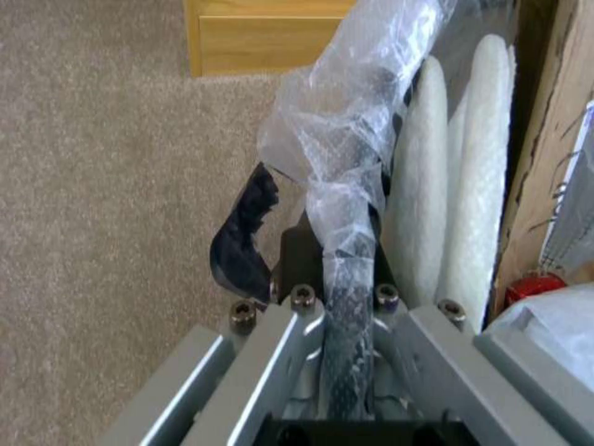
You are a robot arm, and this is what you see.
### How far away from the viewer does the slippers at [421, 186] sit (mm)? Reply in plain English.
Around 114 millimetres.

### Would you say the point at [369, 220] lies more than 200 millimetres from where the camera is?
Nope.

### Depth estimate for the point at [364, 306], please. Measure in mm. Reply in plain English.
Approximately 96 millimetres.

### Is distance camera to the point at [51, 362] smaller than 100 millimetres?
Nope.

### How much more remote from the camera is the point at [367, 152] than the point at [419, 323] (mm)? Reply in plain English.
Roughly 26 millimetres.

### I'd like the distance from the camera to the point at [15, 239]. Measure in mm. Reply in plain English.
Looks like 370 millimetres.

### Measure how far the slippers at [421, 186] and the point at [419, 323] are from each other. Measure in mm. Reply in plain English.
roughly 48 millimetres

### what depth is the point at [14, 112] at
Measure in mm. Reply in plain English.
It's 409 millimetres away.

